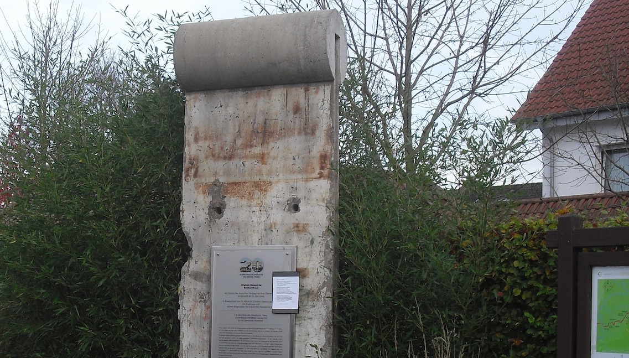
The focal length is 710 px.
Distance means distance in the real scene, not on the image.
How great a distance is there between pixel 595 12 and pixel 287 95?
954 centimetres

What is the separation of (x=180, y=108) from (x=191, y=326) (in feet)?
6.87

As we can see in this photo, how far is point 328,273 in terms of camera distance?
19.4 feet

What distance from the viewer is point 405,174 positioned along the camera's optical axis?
600 cm

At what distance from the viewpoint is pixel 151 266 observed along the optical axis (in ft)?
21.7

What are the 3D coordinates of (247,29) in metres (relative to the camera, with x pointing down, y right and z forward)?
(-1.35, -0.61, 6.38)

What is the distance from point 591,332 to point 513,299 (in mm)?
1529

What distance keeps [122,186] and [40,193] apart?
804mm

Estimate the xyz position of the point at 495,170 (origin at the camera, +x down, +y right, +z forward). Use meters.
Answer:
(-0.07, 1.43, 5.58)

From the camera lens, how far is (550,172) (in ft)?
41.2

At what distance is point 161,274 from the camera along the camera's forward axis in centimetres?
655

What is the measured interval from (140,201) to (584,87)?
8.32 m

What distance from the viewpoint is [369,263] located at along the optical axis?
5.64m

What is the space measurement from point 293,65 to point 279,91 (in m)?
0.30

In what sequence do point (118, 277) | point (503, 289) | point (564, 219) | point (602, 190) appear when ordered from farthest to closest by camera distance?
point (602, 190) → point (118, 277) → point (503, 289) → point (564, 219)

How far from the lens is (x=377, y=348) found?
570 cm

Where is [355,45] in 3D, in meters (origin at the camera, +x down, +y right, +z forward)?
(-2.15, 0.66, 11.41)

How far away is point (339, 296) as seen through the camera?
6016mm

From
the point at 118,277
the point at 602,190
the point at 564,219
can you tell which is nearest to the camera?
the point at 564,219

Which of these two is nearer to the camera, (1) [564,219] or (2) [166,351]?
(1) [564,219]

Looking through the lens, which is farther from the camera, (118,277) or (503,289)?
(118,277)

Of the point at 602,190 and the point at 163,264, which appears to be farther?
the point at 602,190

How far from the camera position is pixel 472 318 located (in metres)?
5.52
